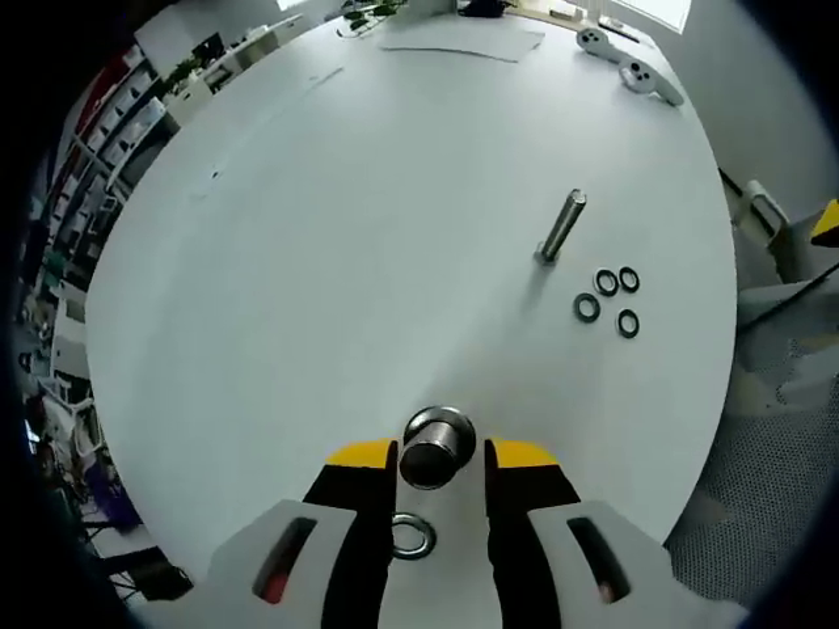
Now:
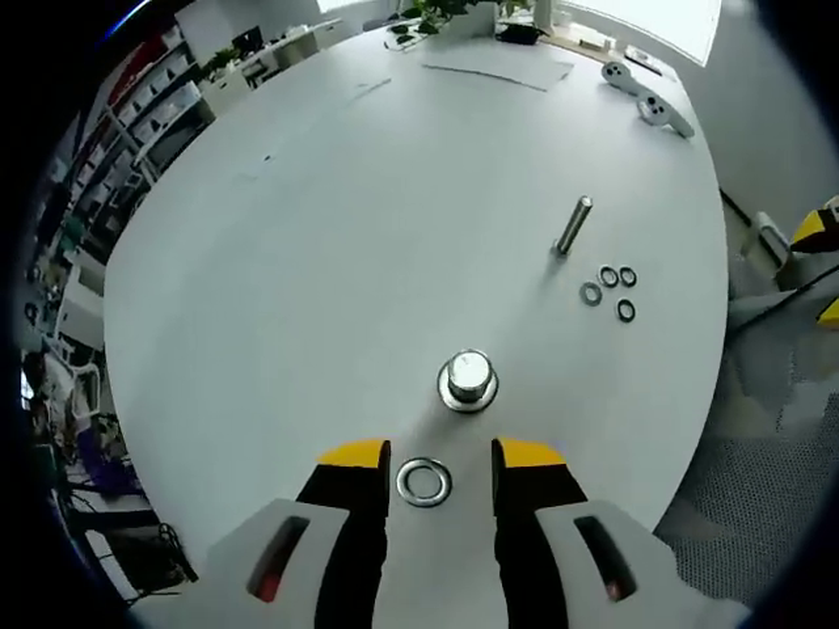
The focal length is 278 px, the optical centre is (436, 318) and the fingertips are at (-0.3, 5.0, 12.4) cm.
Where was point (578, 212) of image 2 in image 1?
[569, 210]
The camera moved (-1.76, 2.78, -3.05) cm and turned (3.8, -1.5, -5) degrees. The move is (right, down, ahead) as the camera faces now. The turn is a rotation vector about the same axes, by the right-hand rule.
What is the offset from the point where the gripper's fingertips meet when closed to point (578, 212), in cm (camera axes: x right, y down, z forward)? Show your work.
In image 1: (569, 210)
Lens distortion: too large to triangulate
Depth ≈ 15.1 cm
Right of the camera ≈ 9.1 cm
Down from the camera ≈ -6.7 cm
Offset = (right, down, depth) - fingertips = (9.1, -6.7, 15.1) - (-0.3, 5.0, 12.4) = (9.4, -11.7, 2.7) cm
Would closing now pinch that exact spot? no
